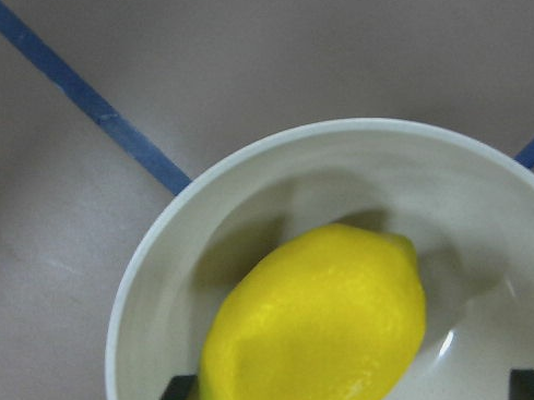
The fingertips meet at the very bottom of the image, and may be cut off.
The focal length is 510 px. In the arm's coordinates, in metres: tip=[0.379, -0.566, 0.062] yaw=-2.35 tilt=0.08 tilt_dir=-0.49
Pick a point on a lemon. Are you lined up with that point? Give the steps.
Lemon: pixel (313, 337)
Going straight down, the gripper lands at: (350, 377)
Error right in the picture ≈ -0.011 m
Error up in the picture ≈ 0.014 m
Picture right, in the arm's axes = (cos(yaw), sin(yaw)) = (cos(-2.35), sin(-2.35)) = (-0.703, -0.711)
Picture up, in the arm's axes = (-sin(yaw), cos(yaw)) = (0.711, -0.703)
Move = error right × picture right + error up × picture up = -0.011 × (-0.703, -0.711) + 0.014 × (0.711, -0.703) = (0.018, -0.002) m
New position = tip + move = (0.379, -0.566) + (0.018, -0.002) = (0.397, -0.568) m
Distance to move = √(0.018² + (-0.002)²) = 0.018 m
Lined up (within 0.02 m)? 0.018 < 0.02, so yes
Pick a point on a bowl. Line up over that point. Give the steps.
Bowl: pixel (486, 218)
Going straight down, the gripper lands at: (350, 377)
Error right in the picture ≈ 0.051 m
Error up in the picture ≈ 0.050 m
Picture right, in the arm's axes = (cos(yaw), sin(yaw)) = (cos(-2.35), sin(-2.35)) = (-0.703, -0.711)
Picture up, in the arm's axes = (-sin(yaw), cos(yaw)) = (0.711, -0.703)
Move = error right × picture right + error up × picture up = 0.051 × (-0.703, -0.711) + 0.050 × (0.711, -0.703) = (0.000, -0.071) m
New position = tip + move = (0.379, -0.566) + (0.000, -0.071) = (0.379, -0.637) m
Distance to move = √(0.000² + (-0.071)²) = 0.071 m
Already lined up (within 0.02 m)? 0.071 ≥ 0.02, so no
